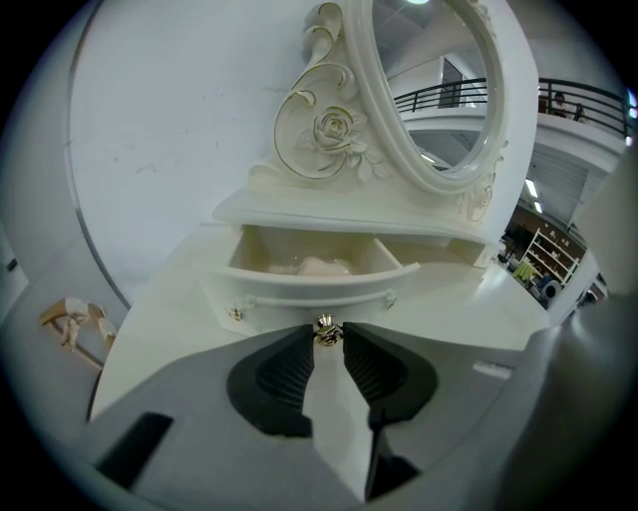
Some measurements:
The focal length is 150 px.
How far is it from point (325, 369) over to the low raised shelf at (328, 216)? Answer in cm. 13.5
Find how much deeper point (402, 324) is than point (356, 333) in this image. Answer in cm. 6.6
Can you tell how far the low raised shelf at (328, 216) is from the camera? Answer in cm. 13.8
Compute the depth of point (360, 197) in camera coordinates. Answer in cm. 27.1
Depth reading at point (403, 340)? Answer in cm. 7.2
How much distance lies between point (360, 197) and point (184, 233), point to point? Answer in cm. 37.4
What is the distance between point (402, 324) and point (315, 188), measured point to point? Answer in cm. 24.2
